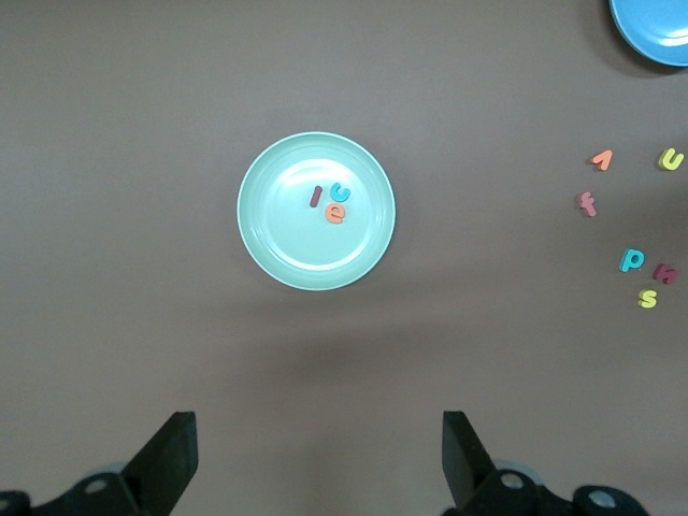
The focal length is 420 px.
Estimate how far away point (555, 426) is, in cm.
59.4
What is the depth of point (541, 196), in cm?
54.6
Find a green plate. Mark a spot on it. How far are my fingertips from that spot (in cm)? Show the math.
Where the fingertips would meet: pixel (321, 420), depth ≈ 16.4 cm
Green plate: pixel (285, 230), depth ≈ 54.0 cm
Forward = object depth − fingertip depth = 54.0 − 16.4 = 37.6 cm
Right of the fingertips ≈ -7.0 cm
Down from the fingertips ≈ -10.4 cm
Distance = √(forward² + right² + down²) = √(37.6² + (-7.0)² + (-10.4)²) = 39.6 cm
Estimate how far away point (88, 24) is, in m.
0.51
